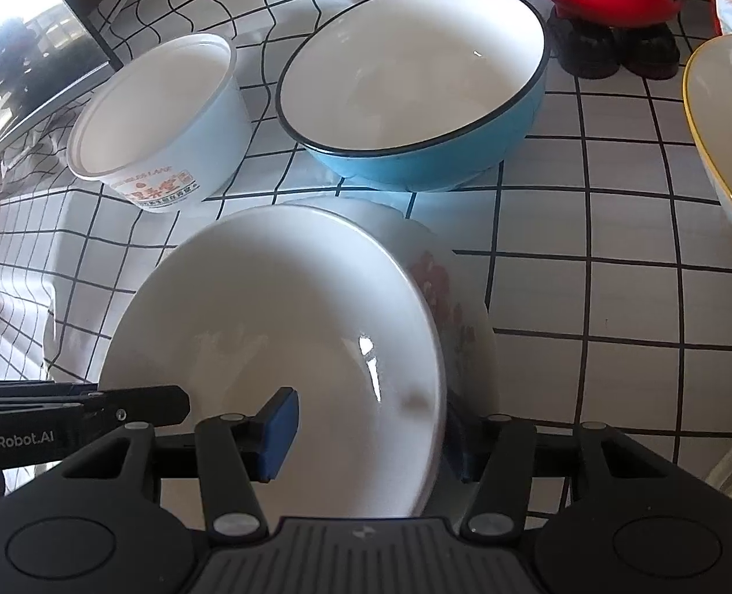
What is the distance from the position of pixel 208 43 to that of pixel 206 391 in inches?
9.93

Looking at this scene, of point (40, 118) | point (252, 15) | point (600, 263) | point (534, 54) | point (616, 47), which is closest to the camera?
point (534, 54)

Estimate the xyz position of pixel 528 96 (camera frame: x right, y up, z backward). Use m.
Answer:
(0.064, 0.079, -0.148)

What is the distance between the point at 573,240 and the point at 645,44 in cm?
14.9

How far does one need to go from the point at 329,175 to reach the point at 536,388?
0.578 ft

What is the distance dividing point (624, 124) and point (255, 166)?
0.248m

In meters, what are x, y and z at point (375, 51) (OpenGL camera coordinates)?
(0.006, 0.142, -0.222)

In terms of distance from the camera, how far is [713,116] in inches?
5.03

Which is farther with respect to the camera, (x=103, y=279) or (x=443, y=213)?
(x=103, y=279)

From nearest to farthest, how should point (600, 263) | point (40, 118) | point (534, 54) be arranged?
1. point (534, 54)
2. point (600, 263)
3. point (40, 118)

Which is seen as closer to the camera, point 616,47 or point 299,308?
point 299,308

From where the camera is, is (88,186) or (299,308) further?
(88,186)

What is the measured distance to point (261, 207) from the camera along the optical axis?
0.499 feet

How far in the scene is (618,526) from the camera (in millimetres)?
50

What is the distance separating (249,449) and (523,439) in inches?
2.39

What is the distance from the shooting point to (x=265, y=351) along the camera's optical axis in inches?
6.98

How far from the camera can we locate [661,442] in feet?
0.467

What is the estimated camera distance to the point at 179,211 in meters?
0.312

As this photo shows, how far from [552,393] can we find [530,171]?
119mm

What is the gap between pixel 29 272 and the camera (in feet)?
1.077

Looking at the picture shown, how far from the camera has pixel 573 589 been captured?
0.041m

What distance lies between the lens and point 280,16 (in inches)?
11.44

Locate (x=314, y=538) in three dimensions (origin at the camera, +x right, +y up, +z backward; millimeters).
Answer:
(-7, -34, -54)
